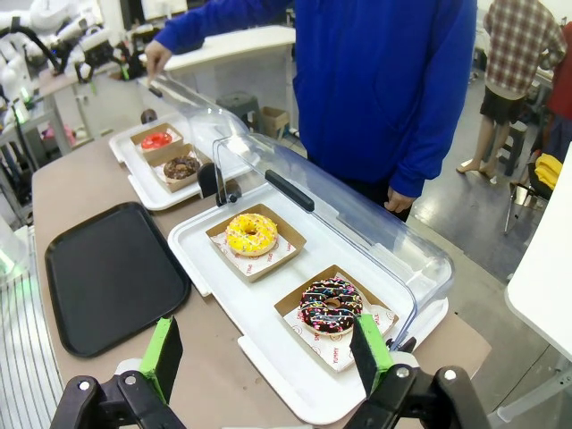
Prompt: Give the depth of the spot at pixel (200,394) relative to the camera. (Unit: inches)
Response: 15.7 in

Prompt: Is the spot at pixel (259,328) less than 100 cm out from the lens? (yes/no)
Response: yes

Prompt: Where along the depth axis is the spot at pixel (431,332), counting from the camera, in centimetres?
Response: 45.8 cm

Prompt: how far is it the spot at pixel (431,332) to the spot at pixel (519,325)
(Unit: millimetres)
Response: 1130 mm

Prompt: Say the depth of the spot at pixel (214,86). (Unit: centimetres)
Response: 274.4 cm

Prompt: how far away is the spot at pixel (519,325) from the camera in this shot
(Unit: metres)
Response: 1.154 m

